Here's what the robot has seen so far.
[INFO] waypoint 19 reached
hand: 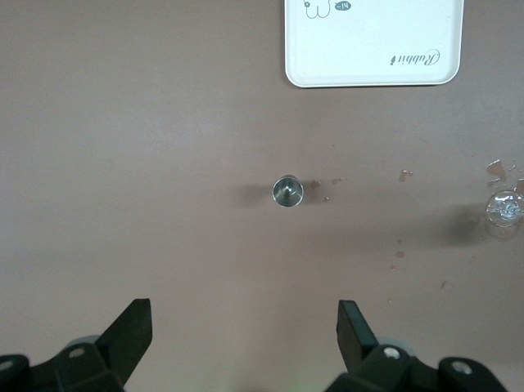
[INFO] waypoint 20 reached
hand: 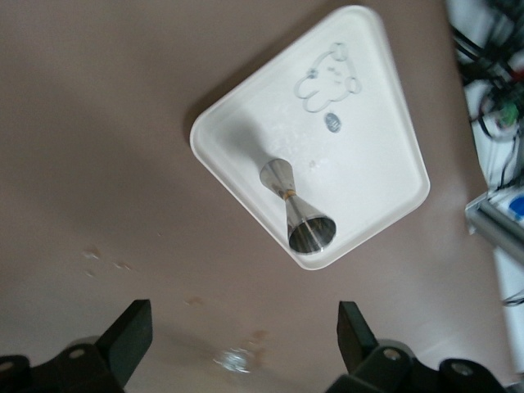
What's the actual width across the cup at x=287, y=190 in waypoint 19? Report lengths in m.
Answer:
0.058 m
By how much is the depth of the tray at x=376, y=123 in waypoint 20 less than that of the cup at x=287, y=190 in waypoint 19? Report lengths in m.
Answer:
0.223 m
